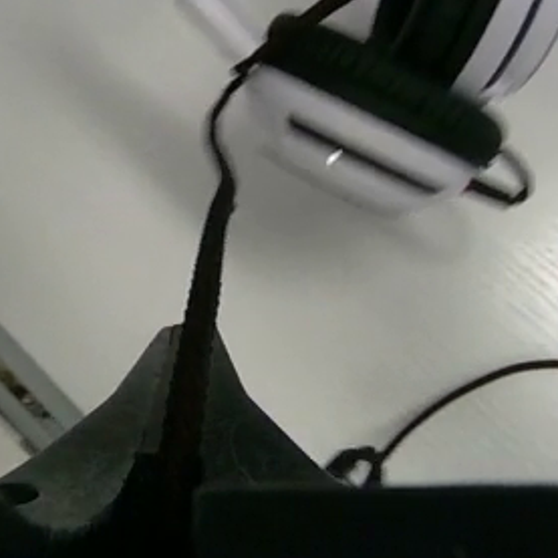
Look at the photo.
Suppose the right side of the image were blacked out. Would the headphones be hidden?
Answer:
Yes
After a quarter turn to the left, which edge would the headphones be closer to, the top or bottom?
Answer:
Top
